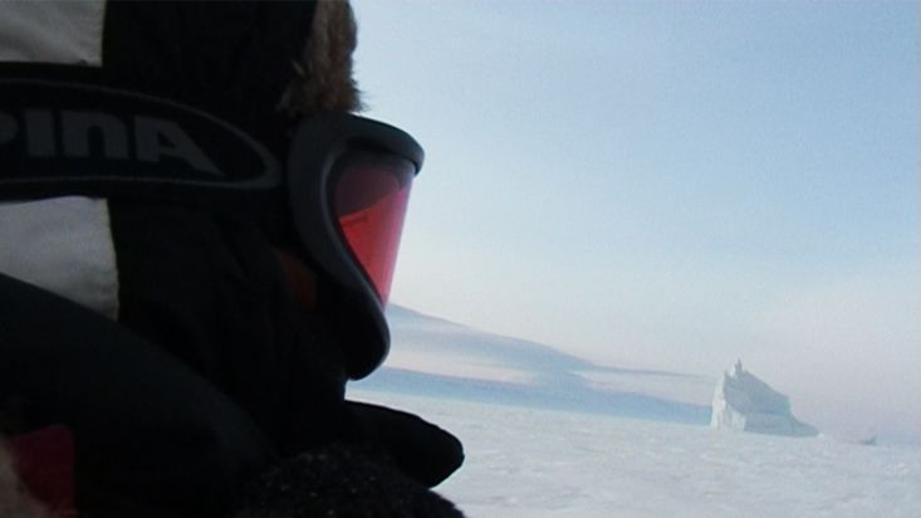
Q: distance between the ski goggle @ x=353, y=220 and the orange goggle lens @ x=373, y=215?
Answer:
0.8 inches
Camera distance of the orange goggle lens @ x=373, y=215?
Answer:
26.7 inches
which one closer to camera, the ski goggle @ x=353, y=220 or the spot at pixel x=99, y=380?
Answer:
the spot at pixel x=99, y=380
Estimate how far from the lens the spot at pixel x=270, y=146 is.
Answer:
24.5 inches
